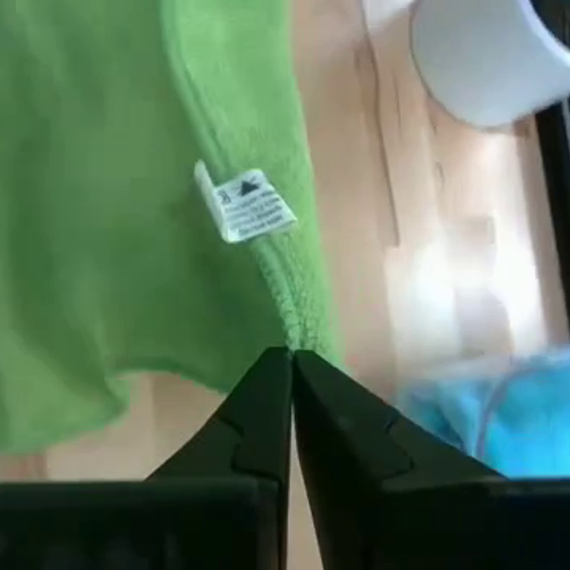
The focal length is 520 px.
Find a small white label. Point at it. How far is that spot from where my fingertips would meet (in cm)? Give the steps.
Where the fingertips would meet: pixel (304, 372), depth ≈ 10.9 cm
Small white label: pixel (244, 201), depth ≈ 12.8 cm
Ahead = object depth − fingertip depth = 12.8 − 10.9 = 1.9 cm
Right of the fingertips ≈ -1.3 cm
Down from the fingertips ≈ -3.9 cm
Distance = √(ahead² + right² + down²) = √(1.9² + (-1.3)² + (-3.9)²) = 4.5 cm
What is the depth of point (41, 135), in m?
0.218
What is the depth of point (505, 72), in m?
0.271
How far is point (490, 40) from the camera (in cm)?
26.4
